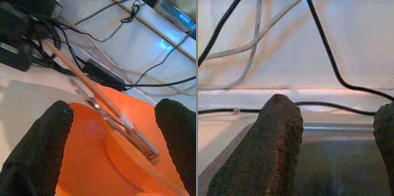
### The point at column 369, row 67 is how far from the camera?
[A] 49 centimetres [B] 27 centimetres
[A] 49 centimetres

### Check whether the distance from the camera to the point at column 336, row 144 is below 80 centimetres.
[A] No [B] Yes
[B] Yes

### Depth estimate for the point at column 202, row 105, please.
[A] 28 centimetres [B] 54 centimetres
[B] 54 centimetres

### How far off is the point at column 247, row 187 from whoever took this picture?
[A] 6 centimetres [B] 11 centimetres
[A] 6 centimetres

### Checking: how far is the point at column 211, row 20 from my camera right now?
[A] 35 centimetres [B] 51 centimetres
[B] 51 centimetres

### From the camera, how far is the point at column 302, row 73?
[A] 72 centimetres [B] 51 centimetres
[B] 51 centimetres

### depth of the point at column 388, row 121
[A] 9 centimetres [B] 5 centimetres
[A] 9 centimetres

